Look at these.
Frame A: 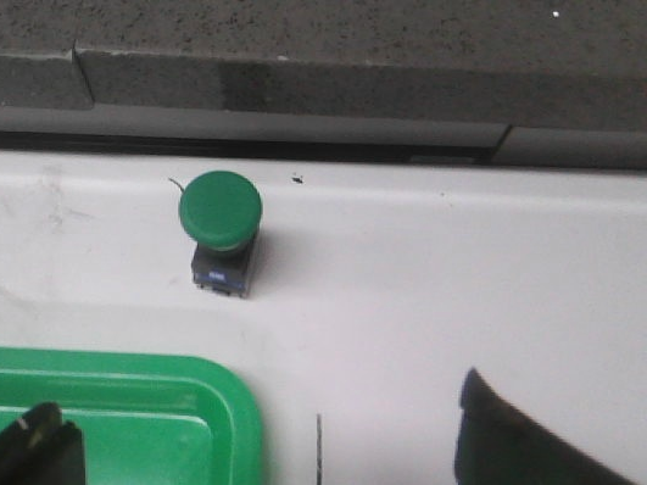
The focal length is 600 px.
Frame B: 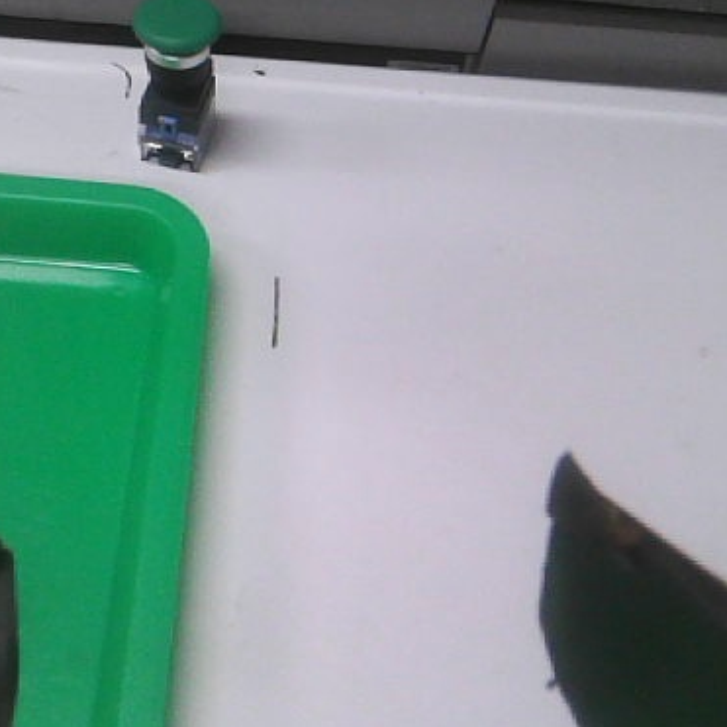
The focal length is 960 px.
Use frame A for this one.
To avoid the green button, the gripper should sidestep right.
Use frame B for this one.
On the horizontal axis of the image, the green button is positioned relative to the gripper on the left.
